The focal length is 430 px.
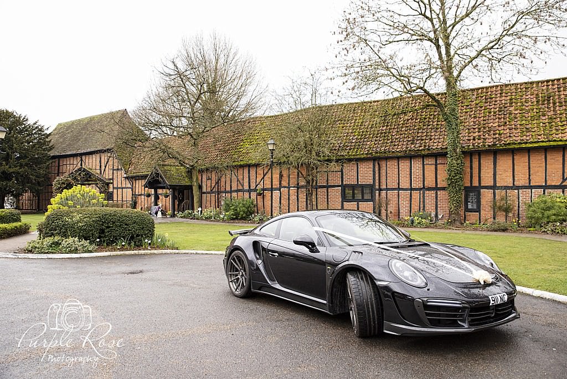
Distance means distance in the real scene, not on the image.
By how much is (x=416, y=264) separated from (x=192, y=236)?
12.9m

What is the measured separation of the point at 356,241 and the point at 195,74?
2765 centimetres

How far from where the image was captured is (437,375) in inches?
148

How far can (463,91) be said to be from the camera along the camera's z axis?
73.4 ft

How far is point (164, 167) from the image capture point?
3031cm

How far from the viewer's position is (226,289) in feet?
24.0

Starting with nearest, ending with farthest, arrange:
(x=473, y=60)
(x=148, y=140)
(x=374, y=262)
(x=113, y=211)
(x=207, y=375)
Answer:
(x=207, y=375) → (x=374, y=262) → (x=113, y=211) → (x=473, y=60) → (x=148, y=140)

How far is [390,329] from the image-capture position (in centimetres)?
437

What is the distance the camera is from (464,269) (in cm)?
464

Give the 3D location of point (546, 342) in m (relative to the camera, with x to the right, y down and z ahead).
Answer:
(2.79, 1.62, 4.59)

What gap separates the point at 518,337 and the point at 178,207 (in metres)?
28.5

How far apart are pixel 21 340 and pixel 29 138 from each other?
41.8m

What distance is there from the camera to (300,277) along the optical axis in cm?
554

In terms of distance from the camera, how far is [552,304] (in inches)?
244

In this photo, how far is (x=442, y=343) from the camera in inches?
179

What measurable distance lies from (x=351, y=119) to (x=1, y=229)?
57.5 ft

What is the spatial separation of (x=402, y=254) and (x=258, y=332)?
6.16 ft

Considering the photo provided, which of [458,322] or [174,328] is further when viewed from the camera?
[174,328]

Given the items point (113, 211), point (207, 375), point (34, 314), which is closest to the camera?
point (207, 375)

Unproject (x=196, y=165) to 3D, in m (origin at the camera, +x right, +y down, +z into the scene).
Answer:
(-5.66, -1.57, 28.31)

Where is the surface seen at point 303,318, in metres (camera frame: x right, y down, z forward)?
(0.26, 1.66, 5.55)

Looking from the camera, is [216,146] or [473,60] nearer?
[473,60]

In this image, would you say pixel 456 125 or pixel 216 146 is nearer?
pixel 456 125
